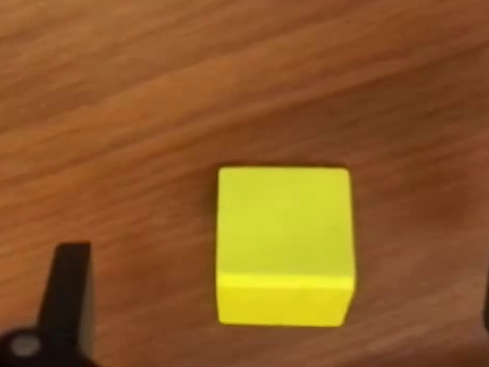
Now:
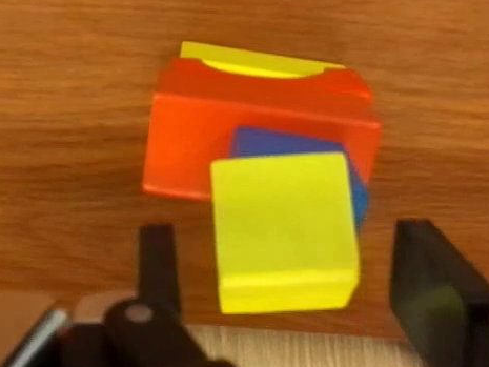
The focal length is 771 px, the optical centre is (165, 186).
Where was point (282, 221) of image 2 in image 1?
moved
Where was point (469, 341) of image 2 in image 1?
on the gripper
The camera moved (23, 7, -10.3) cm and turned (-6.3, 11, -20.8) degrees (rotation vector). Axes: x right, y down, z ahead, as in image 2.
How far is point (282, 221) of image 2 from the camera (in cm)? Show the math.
Same point in image 1: it moved, so can't triangulate
Estimated depth ≈ 17.1 cm
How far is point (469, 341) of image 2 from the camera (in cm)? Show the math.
Same point in image 1: it moves with the camera, so can't triangulate
Estimated depth ≈ 12.7 cm
